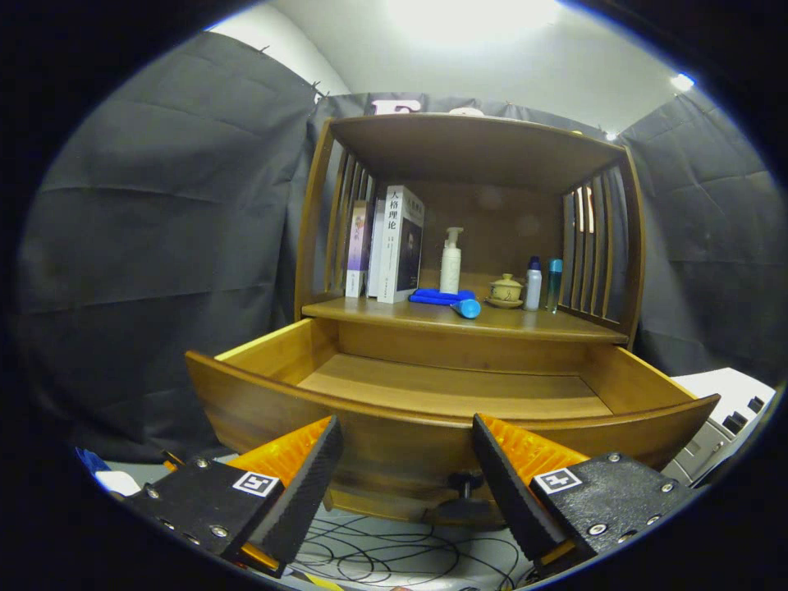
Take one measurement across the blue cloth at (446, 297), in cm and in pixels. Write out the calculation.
Real size ≈ 14.3 cm
Opposite edges: (410, 296), (474, 298)
Size in the image = √((474 - 410)² + (298 - 296)²) = 64 px
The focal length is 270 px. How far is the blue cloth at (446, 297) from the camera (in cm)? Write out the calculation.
Distance from the camera = focal length × real size / size in the image = 270 × 14.3 / 64 = 60.3 cm
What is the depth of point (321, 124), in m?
1.026
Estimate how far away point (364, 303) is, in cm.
50.3
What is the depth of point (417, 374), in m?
0.443
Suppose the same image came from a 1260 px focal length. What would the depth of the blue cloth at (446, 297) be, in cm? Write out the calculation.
Distance from the camera = focal length × real size / size in the image = 1260 × 14.3 / 64 = 281.5 cm
